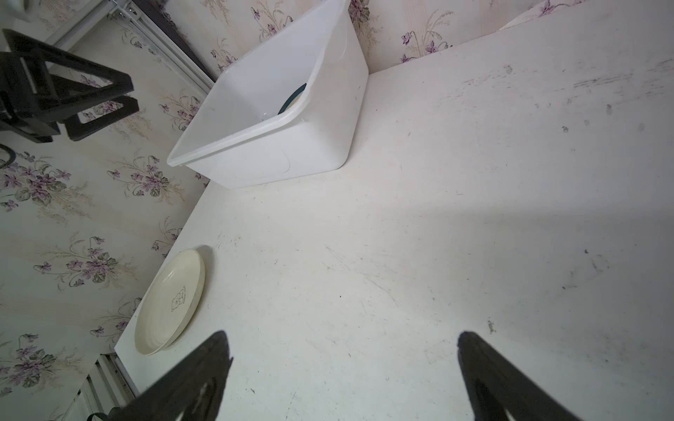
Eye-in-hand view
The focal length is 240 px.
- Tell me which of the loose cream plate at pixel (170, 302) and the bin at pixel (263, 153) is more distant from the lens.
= loose cream plate
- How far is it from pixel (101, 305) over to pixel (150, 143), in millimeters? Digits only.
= 412
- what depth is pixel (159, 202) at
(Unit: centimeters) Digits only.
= 69.0
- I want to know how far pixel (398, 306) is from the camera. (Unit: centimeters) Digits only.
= 26.9
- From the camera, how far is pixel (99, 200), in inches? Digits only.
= 23.4
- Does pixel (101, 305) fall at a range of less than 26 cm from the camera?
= nope
